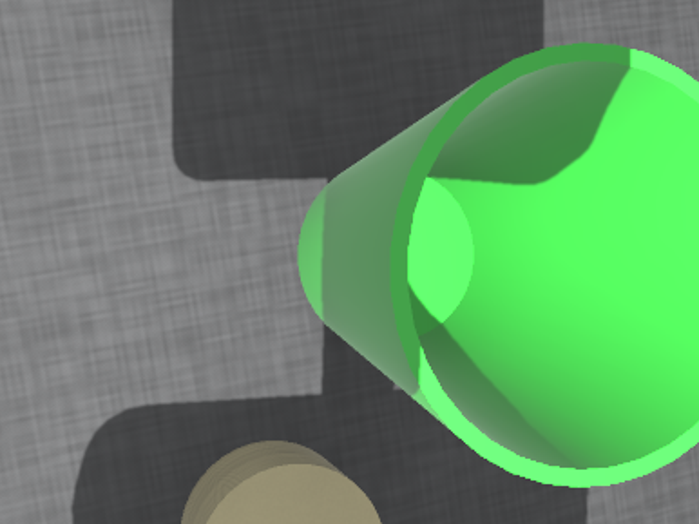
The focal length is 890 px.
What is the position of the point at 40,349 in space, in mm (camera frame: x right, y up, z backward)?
(-76, -22, -215)

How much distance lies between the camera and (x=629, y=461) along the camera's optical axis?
0.15 m

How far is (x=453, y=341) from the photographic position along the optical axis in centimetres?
23.1

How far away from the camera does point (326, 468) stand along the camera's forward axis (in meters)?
0.21

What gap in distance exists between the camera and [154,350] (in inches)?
8.83

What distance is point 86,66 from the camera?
0.712 ft

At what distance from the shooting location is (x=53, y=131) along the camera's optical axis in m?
0.21

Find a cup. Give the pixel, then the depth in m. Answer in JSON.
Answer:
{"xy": [556, 263], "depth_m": 0.215}

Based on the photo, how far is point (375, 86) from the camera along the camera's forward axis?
0.791ft

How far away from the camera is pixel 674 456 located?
158mm
